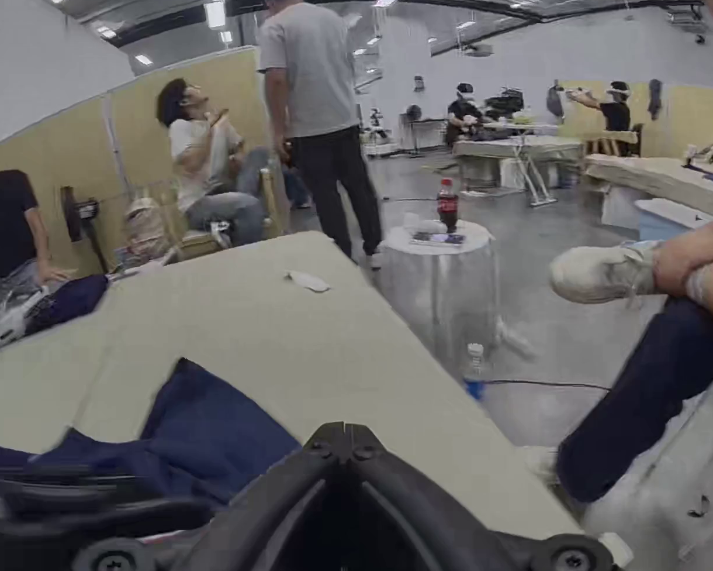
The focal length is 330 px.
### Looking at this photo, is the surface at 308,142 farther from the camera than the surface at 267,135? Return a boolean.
false

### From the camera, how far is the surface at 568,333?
1.17 m

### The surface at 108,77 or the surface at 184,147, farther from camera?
the surface at 108,77

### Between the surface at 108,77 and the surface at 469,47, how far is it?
7.43 m

